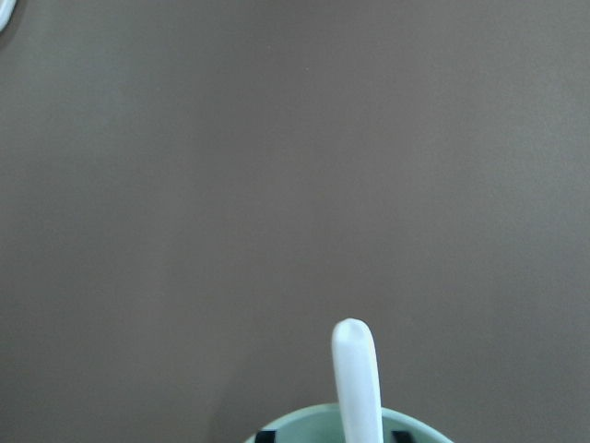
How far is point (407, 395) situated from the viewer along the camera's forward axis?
0.22m

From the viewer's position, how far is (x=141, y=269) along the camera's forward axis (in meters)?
0.28

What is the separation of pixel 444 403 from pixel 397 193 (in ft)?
0.39

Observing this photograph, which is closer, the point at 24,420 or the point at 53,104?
the point at 24,420

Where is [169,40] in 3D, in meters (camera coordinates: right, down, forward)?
(-0.101, -0.144, 0.340)

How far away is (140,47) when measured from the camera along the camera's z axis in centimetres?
34.5

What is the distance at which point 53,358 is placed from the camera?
0.898 ft

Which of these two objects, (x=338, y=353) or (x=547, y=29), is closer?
(x=338, y=353)

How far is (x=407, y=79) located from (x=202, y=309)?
19.9 centimetres

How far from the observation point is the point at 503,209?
9.53 inches

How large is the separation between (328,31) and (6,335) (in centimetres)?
30.7

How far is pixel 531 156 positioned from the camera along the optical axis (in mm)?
248

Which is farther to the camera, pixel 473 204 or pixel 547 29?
pixel 547 29

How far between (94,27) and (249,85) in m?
0.17

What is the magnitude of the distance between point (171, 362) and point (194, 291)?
0.144 ft

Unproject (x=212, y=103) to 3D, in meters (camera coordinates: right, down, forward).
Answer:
(-0.061, -0.085, 0.310)

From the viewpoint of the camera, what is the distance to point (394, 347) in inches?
9.11

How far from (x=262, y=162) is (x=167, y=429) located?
17.1 centimetres

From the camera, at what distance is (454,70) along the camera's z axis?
10.88 inches

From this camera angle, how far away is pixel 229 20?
33.3cm

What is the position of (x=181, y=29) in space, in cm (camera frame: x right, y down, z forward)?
(-9.2, -15.2, 34.1)

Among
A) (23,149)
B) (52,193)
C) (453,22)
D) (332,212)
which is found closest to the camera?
(332,212)

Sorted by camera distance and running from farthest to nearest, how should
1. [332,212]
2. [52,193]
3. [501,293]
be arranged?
[52,193]
[332,212]
[501,293]
